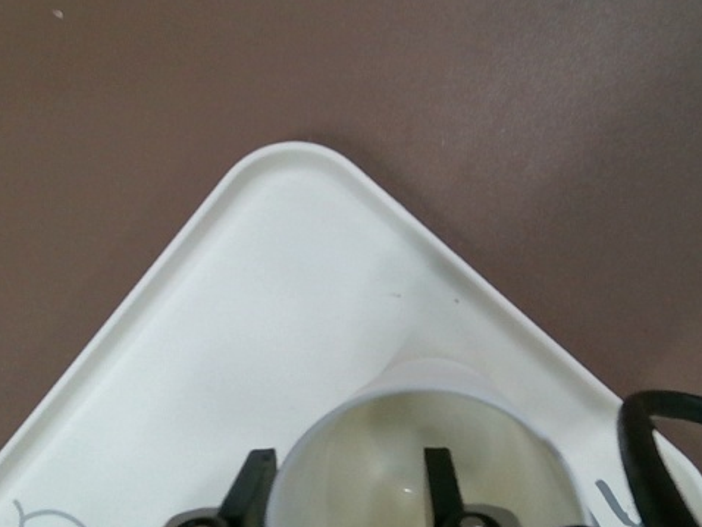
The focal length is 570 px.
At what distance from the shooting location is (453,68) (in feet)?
0.695

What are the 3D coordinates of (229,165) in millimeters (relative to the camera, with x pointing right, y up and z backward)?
(-47, 39, -228)

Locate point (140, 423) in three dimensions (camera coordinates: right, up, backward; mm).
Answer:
(-85, -65, -234)

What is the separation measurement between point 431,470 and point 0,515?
20.7 cm

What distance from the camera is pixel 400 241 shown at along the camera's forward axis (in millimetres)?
213

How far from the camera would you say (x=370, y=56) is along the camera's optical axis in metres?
0.217

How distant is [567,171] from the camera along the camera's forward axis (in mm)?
206

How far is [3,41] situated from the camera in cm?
24.1

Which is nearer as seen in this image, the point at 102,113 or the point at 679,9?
the point at 679,9

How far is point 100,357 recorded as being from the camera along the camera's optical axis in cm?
23.0

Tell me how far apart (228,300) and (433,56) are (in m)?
0.122

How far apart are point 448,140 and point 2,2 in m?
0.191

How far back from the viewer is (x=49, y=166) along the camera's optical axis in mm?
240

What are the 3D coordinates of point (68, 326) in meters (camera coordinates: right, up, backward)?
(-0.117, -0.026, -0.241)

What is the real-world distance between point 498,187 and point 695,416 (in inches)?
4.31

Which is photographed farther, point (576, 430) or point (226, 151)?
point (226, 151)

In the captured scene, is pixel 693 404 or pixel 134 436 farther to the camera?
pixel 134 436

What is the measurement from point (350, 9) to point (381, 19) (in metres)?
0.013

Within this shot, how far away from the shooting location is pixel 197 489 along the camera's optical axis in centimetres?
23.2

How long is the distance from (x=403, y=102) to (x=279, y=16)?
0.059m

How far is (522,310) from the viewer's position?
0.210 meters
